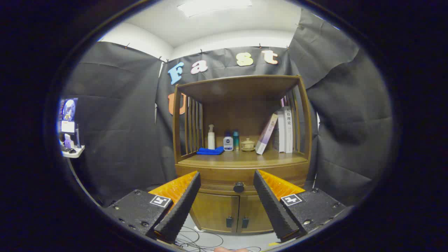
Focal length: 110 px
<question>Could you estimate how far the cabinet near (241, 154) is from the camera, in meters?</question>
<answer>0.569m</answer>
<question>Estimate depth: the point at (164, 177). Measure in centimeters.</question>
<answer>103.6cm</answer>
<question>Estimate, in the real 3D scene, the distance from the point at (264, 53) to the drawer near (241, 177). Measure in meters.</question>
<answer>1.645m</answer>
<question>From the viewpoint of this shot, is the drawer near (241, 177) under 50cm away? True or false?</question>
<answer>true</answer>
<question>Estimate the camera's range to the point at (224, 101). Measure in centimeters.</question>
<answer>71.9cm</answer>
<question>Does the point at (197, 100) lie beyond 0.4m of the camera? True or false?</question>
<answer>true</answer>
